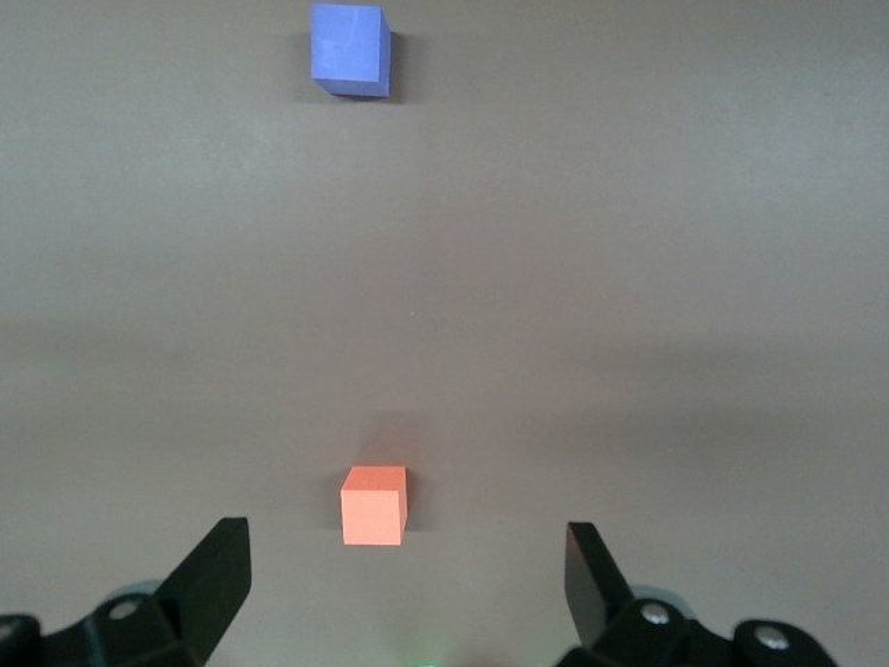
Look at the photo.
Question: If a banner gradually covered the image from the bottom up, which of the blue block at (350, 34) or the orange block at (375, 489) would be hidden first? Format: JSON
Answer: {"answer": "the orange block"}

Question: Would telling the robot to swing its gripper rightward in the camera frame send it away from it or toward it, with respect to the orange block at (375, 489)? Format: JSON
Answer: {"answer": "away from it"}

